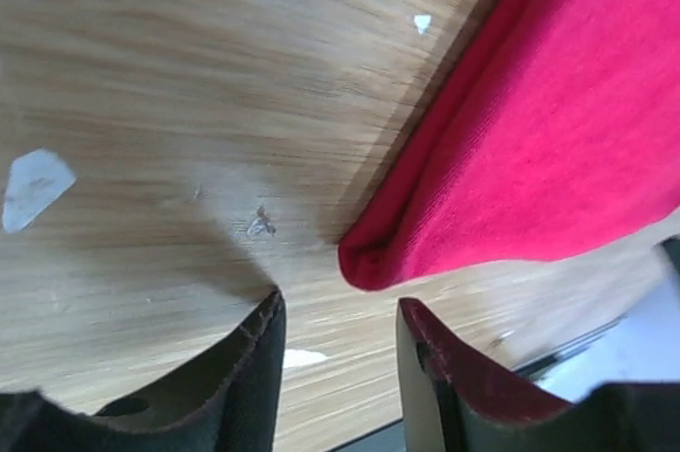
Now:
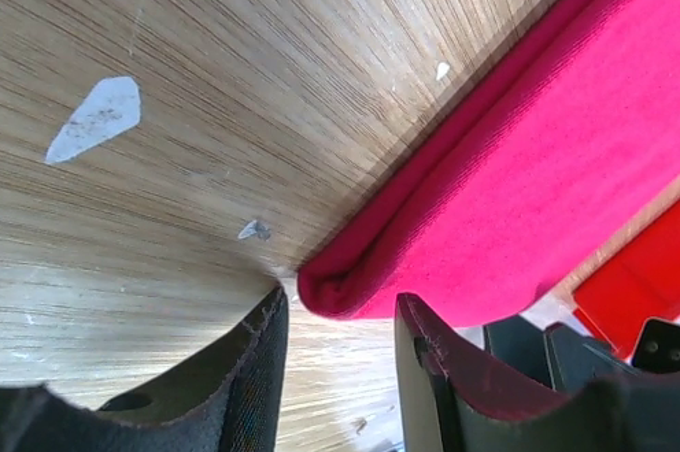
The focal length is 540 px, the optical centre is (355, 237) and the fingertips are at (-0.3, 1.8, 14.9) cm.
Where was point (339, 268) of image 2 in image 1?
[372, 238]
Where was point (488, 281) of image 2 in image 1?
[579, 211]
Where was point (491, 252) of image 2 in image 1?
[574, 183]
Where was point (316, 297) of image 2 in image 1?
[355, 270]
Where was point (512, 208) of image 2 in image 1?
[588, 133]
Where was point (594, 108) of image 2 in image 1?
out of view
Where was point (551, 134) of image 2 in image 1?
[615, 45]
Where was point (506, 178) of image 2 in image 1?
[562, 108]
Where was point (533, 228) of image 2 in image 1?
[632, 143]
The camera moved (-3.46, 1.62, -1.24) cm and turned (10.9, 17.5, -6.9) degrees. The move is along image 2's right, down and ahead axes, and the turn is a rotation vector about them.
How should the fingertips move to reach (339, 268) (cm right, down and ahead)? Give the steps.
Same point in image 1: (372, 238)
Lens distortion: small
Without the rotation = (372, 238) rotated by (-10.9, -17.5, 6.9) degrees = (195, 336)
Parallax in x = 195 - 339 = -144 px
Pixels from centre = 195 - 355 = -160 px
Depth = (focal length · move right - pixels from centre · move ahead) / parallax = (540 · (-3.46) - (-160) · (-1.24)) / (-144) = (-1868.4 - 198.4) / (-144) = -2066.8 / (-144) = 14.4 cm
Right of the camera = (x - centre x) · depth / focal length = (339 - 355) · 14.4 / 540 = -0.4 cm
Down from the camera = (y - centre y) · depth / focal length = (268 - 237) · 14.4 / 540 = 0.8 cm
From the fingertips = (right, down, depth) - fingertips = (-0.4, 0.8, 14.4) - (-0.3, 1.8, 14.9) = (-0.1, -1.0, -0.5) cm
Is that point where the fingertips would close? maybe
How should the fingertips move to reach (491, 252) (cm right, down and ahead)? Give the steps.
Same point in image 1: (574, 183)
Lens distortion: small
Without the rotation = (574, 183) rotated by (-10.9, -17.5, 6.9) degrees = (397, 302)
Parallax in x = 397 - 491 = -94 px
Pixels from centre = 397 - 355 = 42 px
Depth = (focal length · move right - pixels from centre · move ahead) / parallax = (540 · (-3.46) - 42 · (-1.24)) / (-94) = (-1868.4 - (-52.08)) / (-94) = -1816.32 / (-94) = 19.3 cm
Right of the camera = (x - centre x) · depth / focal length = (491 - 355) · 19.3 / 540 = 4.9 cm
Down from the camera = (y - centre y) · depth / focal length = (252 - 237) · 19.3 / 540 = 0.5 cm
From the fingertips = (right, down, depth) - fingertips = (4.9, 0.5, 19.3) - (-0.3, 1.8, 14.9) = (5.2, -1.3, 4.4) cm
Is that point where the fingertips would close? no
